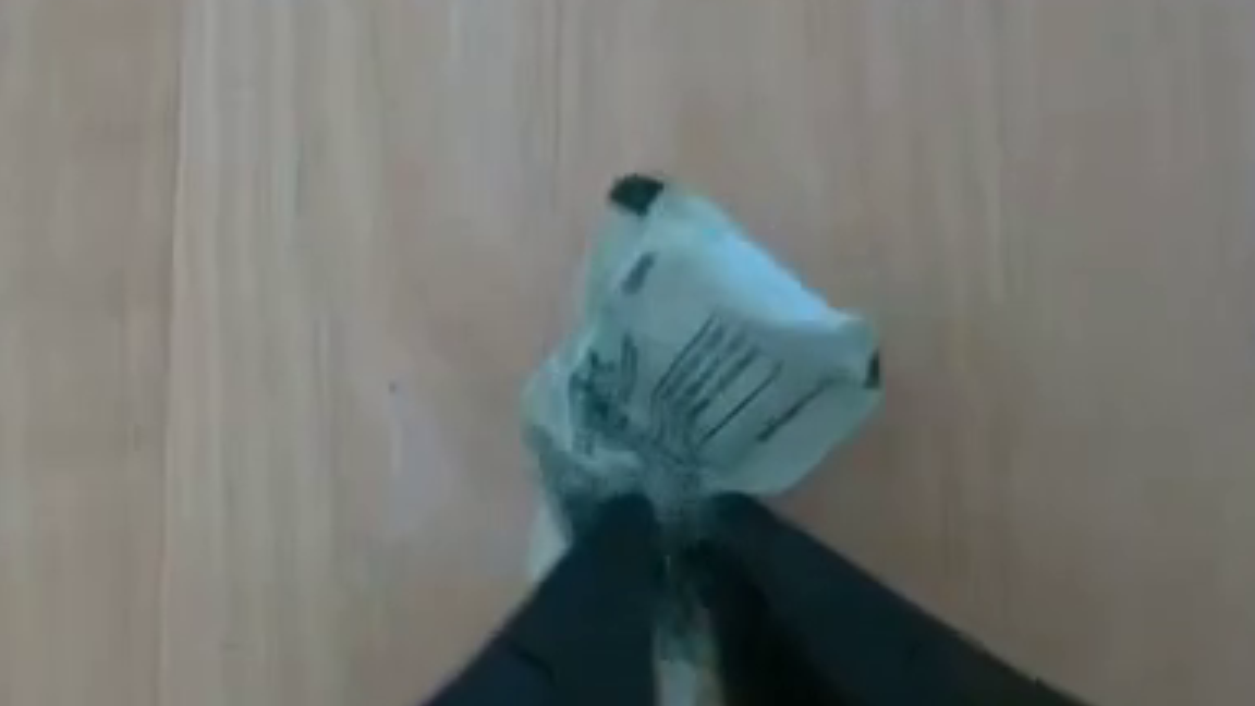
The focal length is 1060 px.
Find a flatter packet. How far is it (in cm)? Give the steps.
Location: (707, 384)
Endpoints: (549, 357), (810, 471)
Span in pixels = sqrt((810 - 549)^2 + (471 - 357)^2) = 285 px
True span: about 2.8 cm
Distance from the camera = focal length * true span / span in pixels = 1060 * 2.8 / 285 = 10.4 cm
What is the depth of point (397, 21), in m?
0.113
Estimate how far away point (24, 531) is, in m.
0.119
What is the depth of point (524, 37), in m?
0.110
